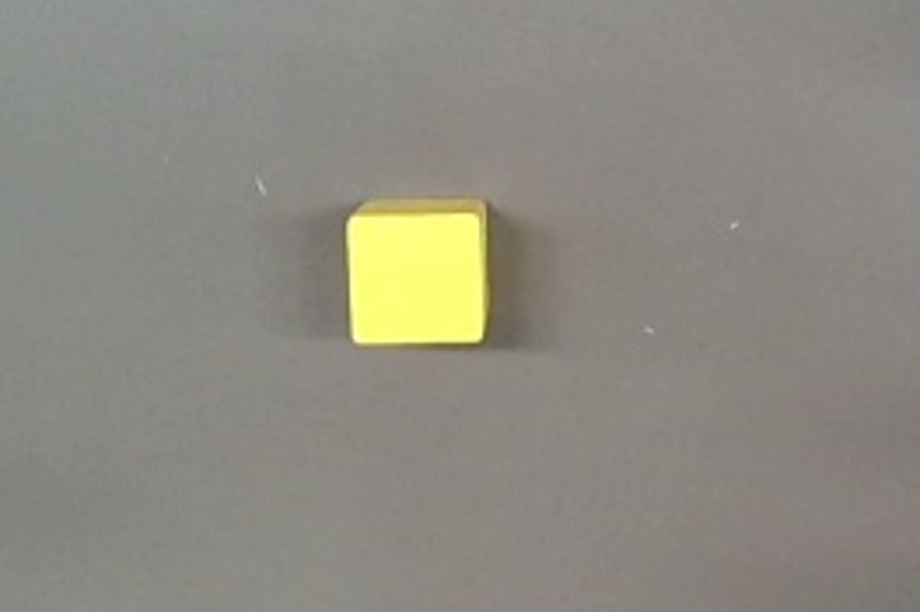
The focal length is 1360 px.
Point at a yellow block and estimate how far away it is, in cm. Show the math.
Pixel: (414, 250)
Opposite edges: (418, 201), (418, 344)
Apparent span = 344 - 201 = 143 px
Real span: about 5.3 cm
Depth = focal length * real span / apparent span = 1360 * 5.3 / 143 = 50.4 cm
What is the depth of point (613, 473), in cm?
57.7
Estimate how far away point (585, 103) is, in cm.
54.3
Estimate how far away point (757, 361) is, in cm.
56.7
